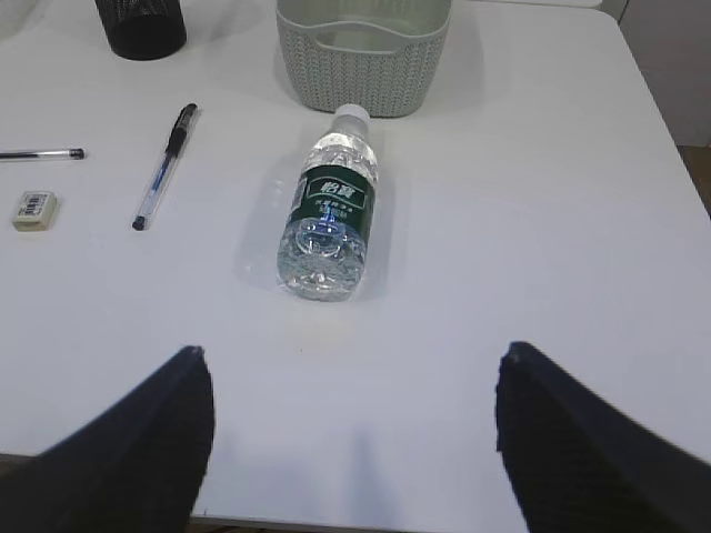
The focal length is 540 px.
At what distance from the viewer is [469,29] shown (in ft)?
2.05

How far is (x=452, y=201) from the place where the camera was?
453 mm

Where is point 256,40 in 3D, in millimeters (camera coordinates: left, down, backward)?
(110, -224, -598)

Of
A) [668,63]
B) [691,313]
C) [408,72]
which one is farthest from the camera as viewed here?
[668,63]

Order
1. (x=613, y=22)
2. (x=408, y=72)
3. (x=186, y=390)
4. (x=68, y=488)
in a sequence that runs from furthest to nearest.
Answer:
(x=613, y=22)
(x=408, y=72)
(x=186, y=390)
(x=68, y=488)

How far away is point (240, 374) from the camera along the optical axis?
0.35 meters

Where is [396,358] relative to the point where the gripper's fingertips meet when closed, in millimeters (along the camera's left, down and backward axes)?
(-27, 49, -240)

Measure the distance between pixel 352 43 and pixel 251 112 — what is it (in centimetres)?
12.5

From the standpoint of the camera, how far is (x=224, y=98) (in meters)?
0.53

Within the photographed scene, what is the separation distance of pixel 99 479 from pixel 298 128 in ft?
1.50

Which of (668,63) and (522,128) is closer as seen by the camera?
(522,128)

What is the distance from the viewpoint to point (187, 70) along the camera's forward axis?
55.8 centimetres

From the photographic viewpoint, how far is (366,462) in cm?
31.9

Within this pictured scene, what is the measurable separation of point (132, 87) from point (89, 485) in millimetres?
537

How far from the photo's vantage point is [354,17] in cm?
62.8

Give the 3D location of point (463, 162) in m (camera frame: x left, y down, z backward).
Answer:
(-0.095, -0.074, -0.484)

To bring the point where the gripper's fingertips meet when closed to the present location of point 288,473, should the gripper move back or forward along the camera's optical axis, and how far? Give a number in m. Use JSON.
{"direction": "forward", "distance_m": 0.193}

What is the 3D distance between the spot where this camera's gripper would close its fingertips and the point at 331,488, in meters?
0.22

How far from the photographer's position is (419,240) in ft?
1.40

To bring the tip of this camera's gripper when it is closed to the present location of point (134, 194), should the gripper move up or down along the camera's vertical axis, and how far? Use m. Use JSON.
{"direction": "up", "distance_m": 0.067}

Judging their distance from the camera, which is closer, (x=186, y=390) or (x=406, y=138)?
(x=186, y=390)

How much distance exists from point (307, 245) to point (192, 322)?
0.10 metres

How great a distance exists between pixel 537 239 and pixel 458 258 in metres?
0.07

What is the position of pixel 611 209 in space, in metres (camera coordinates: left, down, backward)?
(-0.210, -0.030, -0.453)

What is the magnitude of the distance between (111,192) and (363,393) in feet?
0.87

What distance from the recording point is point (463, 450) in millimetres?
325

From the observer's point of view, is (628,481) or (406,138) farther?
(406,138)
